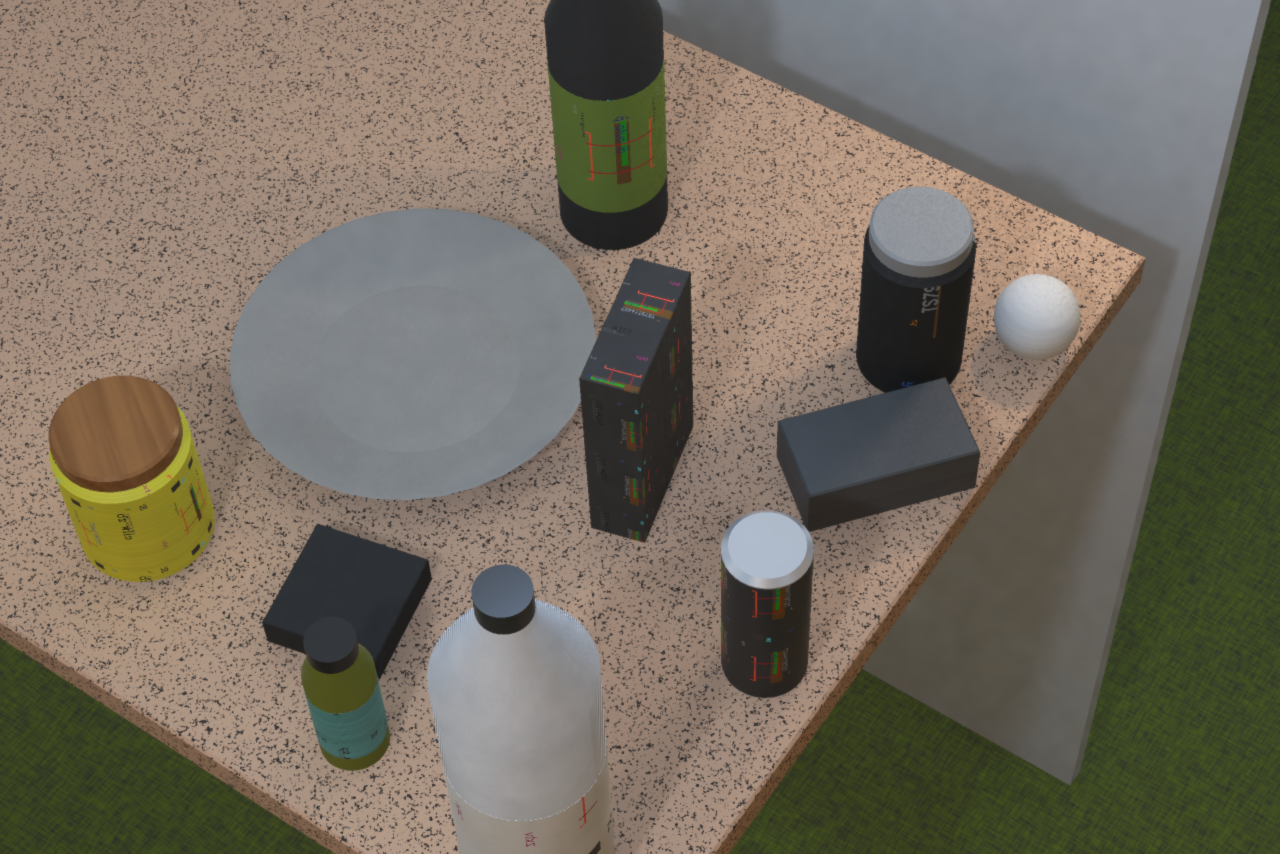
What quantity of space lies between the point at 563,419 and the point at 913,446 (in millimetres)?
226

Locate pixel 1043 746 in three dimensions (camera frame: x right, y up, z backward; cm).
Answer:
(39.9, -31.6, -245.6)

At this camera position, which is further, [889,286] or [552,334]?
[552,334]

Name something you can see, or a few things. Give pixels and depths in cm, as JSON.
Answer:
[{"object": "box", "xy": [349, 592], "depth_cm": 153.3}, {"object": "jar", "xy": [131, 478], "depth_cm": 148.1}]

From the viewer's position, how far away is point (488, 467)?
1590 millimetres

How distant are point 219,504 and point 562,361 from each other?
9.54 inches

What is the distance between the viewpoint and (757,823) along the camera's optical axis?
2465 mm

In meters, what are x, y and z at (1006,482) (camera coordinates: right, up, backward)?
(0.319, -0.048, -2.163)

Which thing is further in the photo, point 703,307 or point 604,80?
point 703,307

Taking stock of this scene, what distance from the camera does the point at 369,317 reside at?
1684 mm

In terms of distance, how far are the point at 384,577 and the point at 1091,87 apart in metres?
0.616

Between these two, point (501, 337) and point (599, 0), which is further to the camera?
point (501, 337)

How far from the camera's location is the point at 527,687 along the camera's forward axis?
121.7 cm

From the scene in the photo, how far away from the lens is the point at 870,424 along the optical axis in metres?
1.574

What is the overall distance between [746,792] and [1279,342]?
4.947 feet

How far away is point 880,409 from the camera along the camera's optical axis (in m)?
1.581

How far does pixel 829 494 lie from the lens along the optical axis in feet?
5.080

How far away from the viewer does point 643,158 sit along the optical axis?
1652 mm
